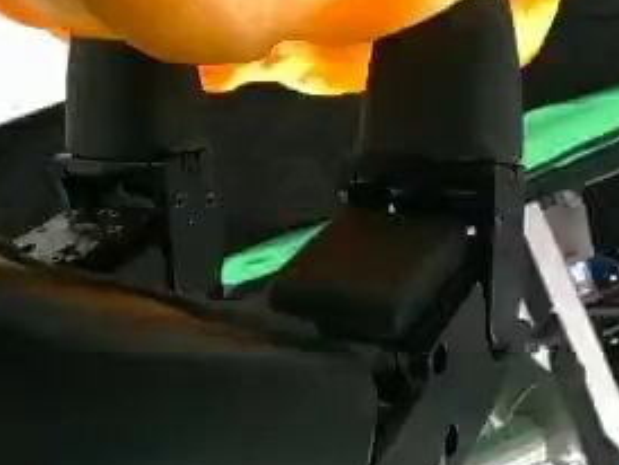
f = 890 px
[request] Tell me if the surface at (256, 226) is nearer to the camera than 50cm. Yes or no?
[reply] No.
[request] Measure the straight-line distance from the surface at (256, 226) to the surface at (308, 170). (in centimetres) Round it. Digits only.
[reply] 7
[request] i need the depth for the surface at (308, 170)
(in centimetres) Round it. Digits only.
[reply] 81
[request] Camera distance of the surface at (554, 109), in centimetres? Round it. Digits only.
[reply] 82
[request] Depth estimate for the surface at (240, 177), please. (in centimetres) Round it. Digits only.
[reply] 81
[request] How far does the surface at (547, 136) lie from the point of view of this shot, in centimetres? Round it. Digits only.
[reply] 89
